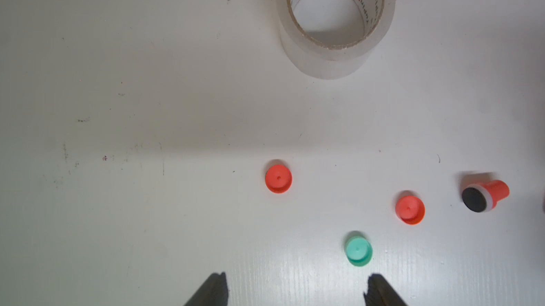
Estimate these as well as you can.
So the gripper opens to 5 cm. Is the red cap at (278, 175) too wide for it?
no
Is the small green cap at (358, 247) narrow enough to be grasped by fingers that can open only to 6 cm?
yes
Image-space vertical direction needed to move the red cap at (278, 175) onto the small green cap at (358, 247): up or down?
down
